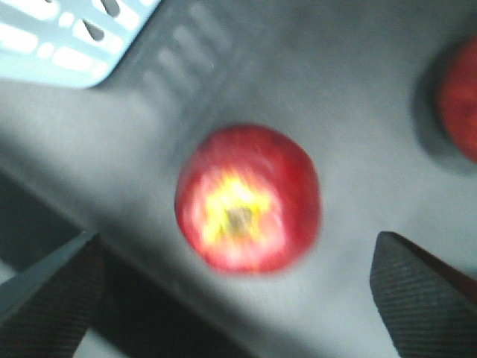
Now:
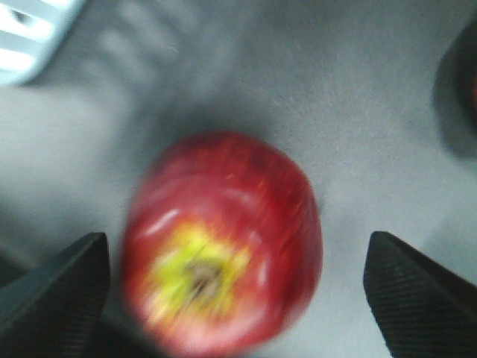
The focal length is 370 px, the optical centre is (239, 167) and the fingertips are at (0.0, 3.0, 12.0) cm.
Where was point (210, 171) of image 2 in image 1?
[243, 146]
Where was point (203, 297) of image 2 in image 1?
[237, 229]
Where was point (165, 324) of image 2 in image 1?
[212, 248]
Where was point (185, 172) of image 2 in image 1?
[225, 147]
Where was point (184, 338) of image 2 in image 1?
[225, 257]
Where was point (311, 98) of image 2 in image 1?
[316, 104]
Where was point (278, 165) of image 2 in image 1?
[291, 147]
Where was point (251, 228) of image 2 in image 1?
[272, 182]
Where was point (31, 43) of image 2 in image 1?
[106, 55]
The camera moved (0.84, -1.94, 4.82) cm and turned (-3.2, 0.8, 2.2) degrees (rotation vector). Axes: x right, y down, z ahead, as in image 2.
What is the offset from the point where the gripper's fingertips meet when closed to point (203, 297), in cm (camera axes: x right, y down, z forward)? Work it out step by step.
Match in image 1: (237, 229)
Lens distortion: small
Corrected for the turn = (237, 229) rotated by (3.2, -0.8, -2.2) degrees = (234, 208)
Parallax in y = 208 - 297 = -89 px
Pixels from centre = 208 - 167 = 41 px
Depth = (focal length × move down - pixels from centre × move ahead) / parallax = (370 × (-1.94) - 41 × 4.82) / (-89) = (-717.8 - 197.62) / (-89) = -915.42 / (-89) = 10.3 cm
Right of the camera = (x - centre x) × depth / focal length = (203 - 239) × 10.3 / 370 = -1.0 cm
Down from the camera = (y - centre y) × depth / focal length = (297 - 167) × 10.3 / 370 = 3.6 cm
Offset = (right, down, depth) - fingertips = (-1.0, 3.6, 10.3) - (0.0, 3.0, 12.0) = (-1.0, 0.6, -1.7) cm
If I closed now, would that point be between the fingertips? yes
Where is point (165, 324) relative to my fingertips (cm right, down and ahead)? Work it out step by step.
Match in image 1: (212, 248)
Lens distortion: small
Corrected for the turn = (212, 248) rotated by (3.2, -0.8, -2.2) degrees = (210, 228)
Parallax in y = 228 - 324 = -96 px
Pixels from centre = 228 - 167 = 61 px
Depth = (focal length × move down - pixels from centre × move ahead) / parallax = (370 × (-1.94) - 61 × 4.82) / (-96) = (-717.8 - 294.02) / (-96) = -1011.82 / (-96) = 10.5 cm
Right of the camera = (x - centre x) × depth / focal length = (165 - 239) × 10.5 / 370 = -2.1 cm
Down from the camera = (y - centre y) × depth / focal length = (324 - 167) × 10.5 / 370 = 4.5 cm
Offset = (right, down, depth) - fingertips = (-2.1, 4.5, 10.5) - (0.0, 3.0, 12.0) = (-2.1, 1.5, -1.5) cm
If I closed now, would that point be between the fingertips? maybe
